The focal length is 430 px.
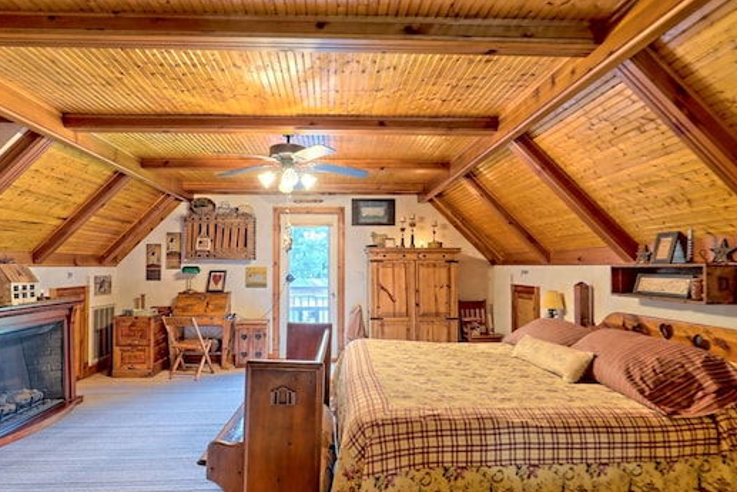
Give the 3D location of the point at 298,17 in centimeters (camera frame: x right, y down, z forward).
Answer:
(-32, -104, 202)

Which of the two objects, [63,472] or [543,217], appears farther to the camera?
[543,217]

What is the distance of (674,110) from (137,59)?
2.83m

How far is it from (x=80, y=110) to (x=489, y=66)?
2.91m

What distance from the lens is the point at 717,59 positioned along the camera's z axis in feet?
6.62

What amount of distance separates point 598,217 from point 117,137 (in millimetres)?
4111

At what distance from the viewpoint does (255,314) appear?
20.4ft

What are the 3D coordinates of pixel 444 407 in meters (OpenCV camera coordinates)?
(0.36, 0.78, 2.08)

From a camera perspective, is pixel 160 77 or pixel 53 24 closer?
pixel 53 24

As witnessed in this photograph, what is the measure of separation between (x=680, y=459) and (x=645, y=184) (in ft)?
5.69

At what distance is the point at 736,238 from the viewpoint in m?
2.66

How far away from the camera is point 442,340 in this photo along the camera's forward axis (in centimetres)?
556

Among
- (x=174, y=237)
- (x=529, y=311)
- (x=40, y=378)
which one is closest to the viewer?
(x=40, y=378)

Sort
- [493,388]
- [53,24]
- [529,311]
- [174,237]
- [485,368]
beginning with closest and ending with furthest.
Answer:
[53,24], [493,388], [485,368], [529,311], [174,237]

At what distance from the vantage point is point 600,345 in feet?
9.30

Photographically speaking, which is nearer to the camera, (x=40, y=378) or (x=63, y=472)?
(x=63, y=472)

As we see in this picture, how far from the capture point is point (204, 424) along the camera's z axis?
3817 millimetres

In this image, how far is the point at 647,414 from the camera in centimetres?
208

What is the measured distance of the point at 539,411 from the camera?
2.08 metres

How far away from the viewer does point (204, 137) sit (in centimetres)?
386

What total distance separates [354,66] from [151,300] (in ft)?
16.5

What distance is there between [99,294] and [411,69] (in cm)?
518

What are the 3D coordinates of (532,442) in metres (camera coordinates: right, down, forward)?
(0.73, 0.88, 1.93)
